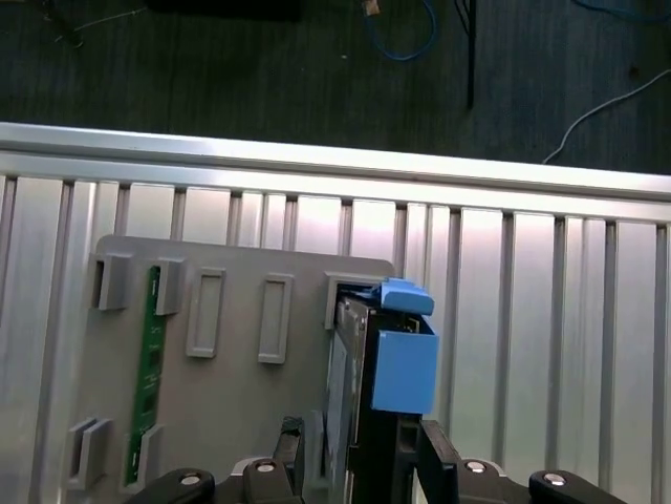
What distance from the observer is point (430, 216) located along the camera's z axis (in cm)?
30.3

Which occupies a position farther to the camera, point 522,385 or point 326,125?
point 326,125

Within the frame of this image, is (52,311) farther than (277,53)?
No

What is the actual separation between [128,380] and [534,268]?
0.972 feet

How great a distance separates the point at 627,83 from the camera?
122.2 centimetres

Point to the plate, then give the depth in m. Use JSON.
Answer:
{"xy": [236, 421], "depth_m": 0.278}

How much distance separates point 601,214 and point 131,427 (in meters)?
0.36

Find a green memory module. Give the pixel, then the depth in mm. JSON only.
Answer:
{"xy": [152, 368], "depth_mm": 265}

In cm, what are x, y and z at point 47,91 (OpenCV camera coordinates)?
(-79.3, -45.3, 112.7)

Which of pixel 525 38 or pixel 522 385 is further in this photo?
pixel 525 38

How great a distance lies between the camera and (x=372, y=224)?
300 millimetres

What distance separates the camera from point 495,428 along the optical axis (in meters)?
0.30

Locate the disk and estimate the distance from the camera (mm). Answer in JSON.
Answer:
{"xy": [404, 362], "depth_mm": 136}

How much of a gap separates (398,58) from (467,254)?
41.62 inches

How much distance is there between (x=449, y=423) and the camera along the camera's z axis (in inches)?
11.55

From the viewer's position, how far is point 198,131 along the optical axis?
113.9 centimetres

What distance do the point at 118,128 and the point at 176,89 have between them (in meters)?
0.19

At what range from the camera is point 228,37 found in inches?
45.82

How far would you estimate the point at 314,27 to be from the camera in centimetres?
118.1

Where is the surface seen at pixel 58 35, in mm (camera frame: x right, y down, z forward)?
(-769, -613, 1136)
